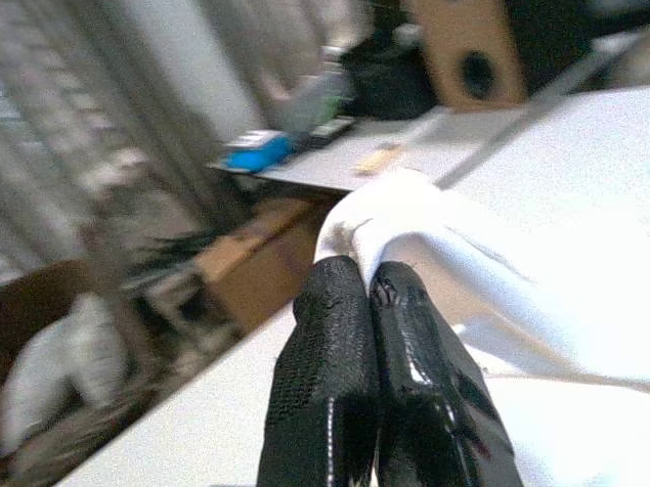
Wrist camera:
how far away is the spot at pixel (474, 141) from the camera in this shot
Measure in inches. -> 31.4in
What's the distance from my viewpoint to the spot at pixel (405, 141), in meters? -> 0.937m
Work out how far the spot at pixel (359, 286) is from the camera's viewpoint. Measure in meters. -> 0.079m
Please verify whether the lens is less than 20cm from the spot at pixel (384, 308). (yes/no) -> yes
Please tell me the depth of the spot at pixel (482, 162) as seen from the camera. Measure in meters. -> 0.730m
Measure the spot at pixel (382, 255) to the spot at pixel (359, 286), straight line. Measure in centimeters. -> 1.4cm
